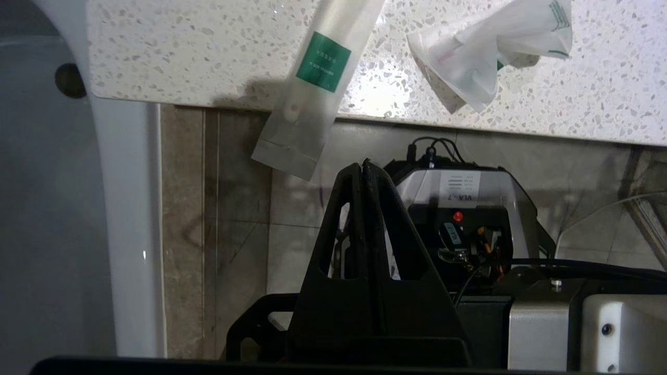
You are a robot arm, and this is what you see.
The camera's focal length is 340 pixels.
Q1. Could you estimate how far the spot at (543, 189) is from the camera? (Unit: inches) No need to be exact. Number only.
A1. 41

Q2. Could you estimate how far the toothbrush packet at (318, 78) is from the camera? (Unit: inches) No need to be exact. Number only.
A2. 8

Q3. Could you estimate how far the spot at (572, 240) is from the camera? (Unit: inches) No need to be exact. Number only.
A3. 43

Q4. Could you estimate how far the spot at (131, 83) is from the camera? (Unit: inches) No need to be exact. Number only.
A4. 9

